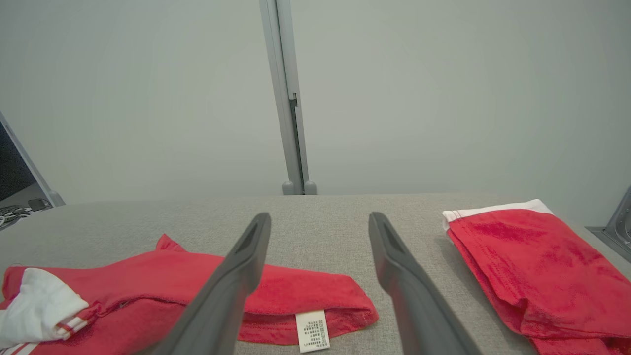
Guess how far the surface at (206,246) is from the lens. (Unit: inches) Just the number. 13.0
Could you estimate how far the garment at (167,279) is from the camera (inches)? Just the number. 8.6
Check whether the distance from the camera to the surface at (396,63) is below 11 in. no
